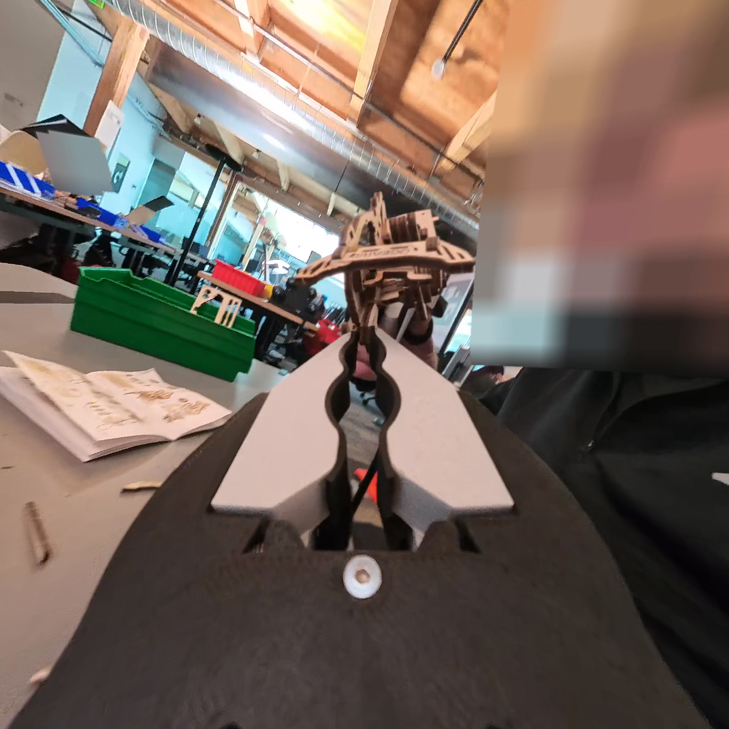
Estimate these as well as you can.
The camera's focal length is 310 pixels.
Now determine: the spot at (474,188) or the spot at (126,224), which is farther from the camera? The farther one is the spot at (474,188).
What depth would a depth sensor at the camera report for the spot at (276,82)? Estimated at 3.29 meters.
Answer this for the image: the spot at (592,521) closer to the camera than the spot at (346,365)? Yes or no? No.
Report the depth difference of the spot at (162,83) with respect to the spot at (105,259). I'd say 0.49 meters.
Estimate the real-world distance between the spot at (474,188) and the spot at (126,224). About 4.01 meters.
